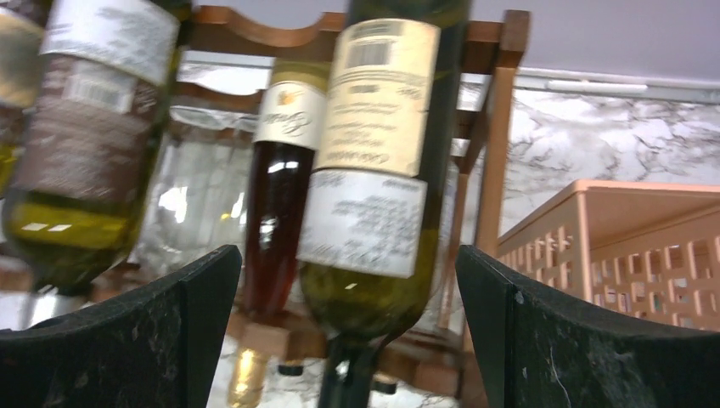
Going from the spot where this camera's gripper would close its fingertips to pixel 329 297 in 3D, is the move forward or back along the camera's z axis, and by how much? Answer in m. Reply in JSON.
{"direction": "forward", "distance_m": 0.029}

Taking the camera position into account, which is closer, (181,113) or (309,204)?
(309,204)

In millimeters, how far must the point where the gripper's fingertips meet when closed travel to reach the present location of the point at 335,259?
24

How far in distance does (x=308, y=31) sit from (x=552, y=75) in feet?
1.272

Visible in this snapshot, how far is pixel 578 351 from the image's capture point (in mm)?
67

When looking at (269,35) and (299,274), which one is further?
(269,35)

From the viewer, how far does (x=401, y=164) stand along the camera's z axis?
173 millimetres

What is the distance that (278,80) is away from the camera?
12.20 inches

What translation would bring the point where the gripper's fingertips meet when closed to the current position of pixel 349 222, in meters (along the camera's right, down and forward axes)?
(-0.001, -0.011, 0.022)

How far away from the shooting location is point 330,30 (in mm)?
246

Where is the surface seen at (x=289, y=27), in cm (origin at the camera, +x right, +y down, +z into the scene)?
(-10.3, -25.1, 51.6)

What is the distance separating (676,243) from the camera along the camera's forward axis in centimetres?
22.6

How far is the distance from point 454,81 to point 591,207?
0.359 feet

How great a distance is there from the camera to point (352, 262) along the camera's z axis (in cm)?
16.8

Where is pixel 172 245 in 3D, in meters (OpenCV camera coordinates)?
(-0.259, 0.053, 0.502)

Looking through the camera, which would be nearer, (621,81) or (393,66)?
(393,66)

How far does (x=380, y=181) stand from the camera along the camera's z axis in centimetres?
17.2

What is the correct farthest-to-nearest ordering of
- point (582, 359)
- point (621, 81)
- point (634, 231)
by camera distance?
point (621, 81)
point (634, 231)
point (582, 359)

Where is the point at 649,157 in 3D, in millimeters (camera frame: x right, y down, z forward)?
(357, -60, 452)

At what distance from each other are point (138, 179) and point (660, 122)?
22.68 inches

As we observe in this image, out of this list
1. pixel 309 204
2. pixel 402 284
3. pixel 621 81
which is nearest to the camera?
pixel 402 284

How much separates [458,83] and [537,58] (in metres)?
0.372

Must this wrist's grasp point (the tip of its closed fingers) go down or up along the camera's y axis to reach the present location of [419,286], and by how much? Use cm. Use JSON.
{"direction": "down", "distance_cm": 2.0}

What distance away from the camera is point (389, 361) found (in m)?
0.197

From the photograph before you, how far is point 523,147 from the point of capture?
0.477 meters

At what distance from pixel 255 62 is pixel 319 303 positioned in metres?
0.492

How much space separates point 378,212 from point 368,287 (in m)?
0.035
